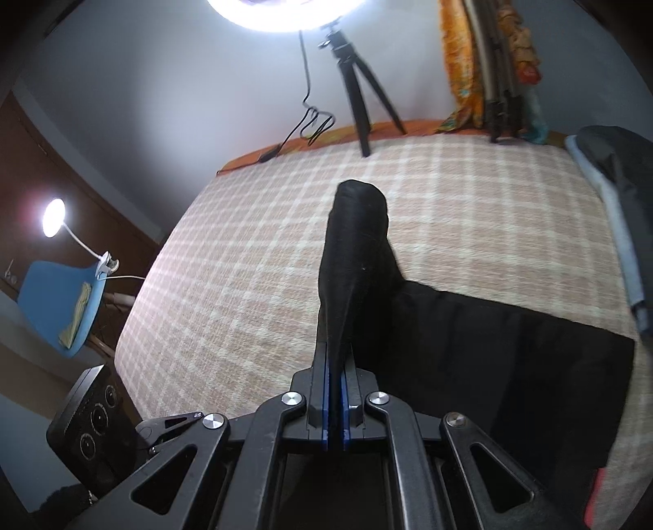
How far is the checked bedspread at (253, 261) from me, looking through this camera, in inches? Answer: 13.4 inches.
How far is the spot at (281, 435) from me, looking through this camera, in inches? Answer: 2.5 inches.
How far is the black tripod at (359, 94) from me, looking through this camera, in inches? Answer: 11.5 inches.
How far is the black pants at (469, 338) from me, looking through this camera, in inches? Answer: 6.8 inches.
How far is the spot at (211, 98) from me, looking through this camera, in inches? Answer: 17.5 inches.
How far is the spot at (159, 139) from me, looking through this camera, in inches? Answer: 24.5 inches.
